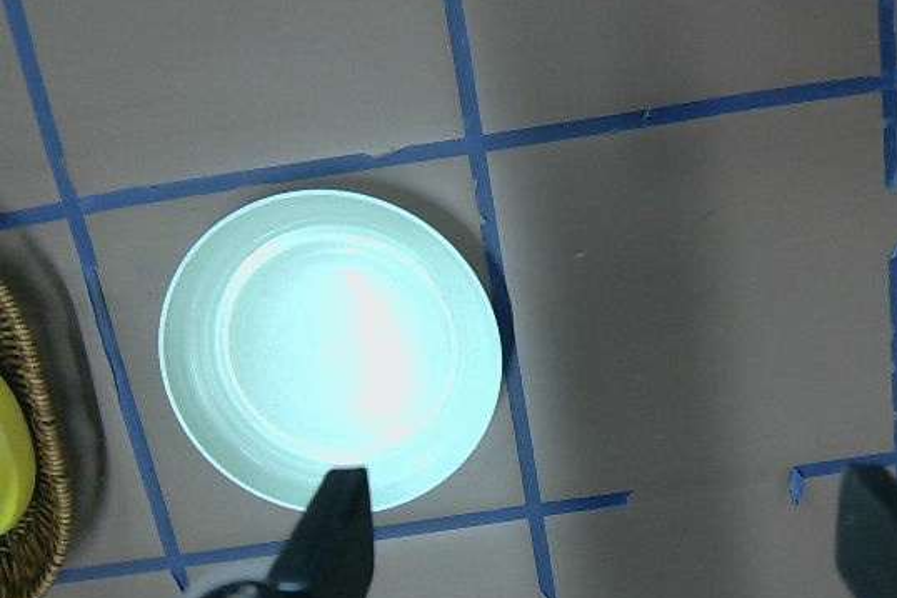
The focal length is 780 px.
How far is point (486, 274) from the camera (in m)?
0.466
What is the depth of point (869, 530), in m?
0.132
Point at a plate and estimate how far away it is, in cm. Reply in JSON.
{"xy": [330, 335], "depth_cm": 46.8}
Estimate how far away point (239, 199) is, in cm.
45.1
